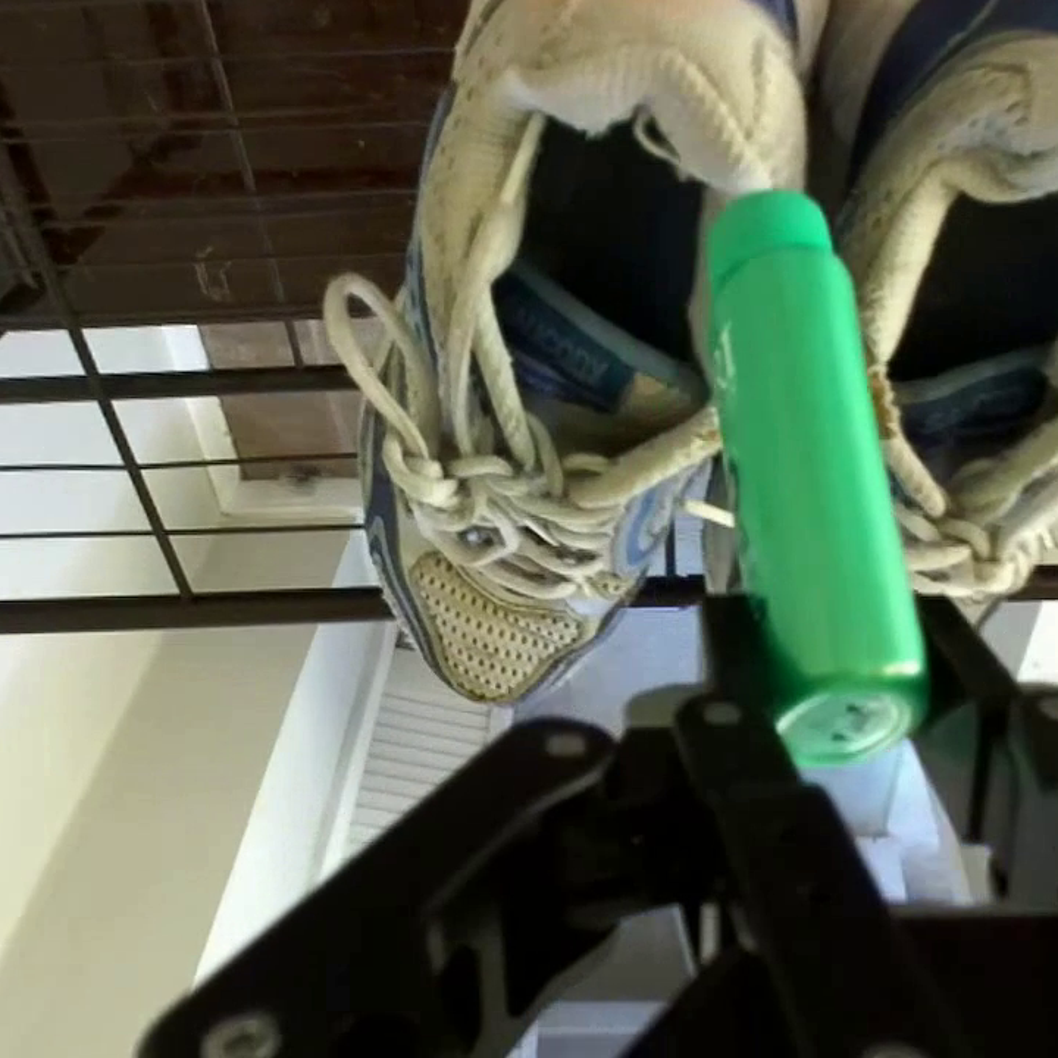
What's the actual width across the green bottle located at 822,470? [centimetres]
2.3 centimeters
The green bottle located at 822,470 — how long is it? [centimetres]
9.6 centimeters
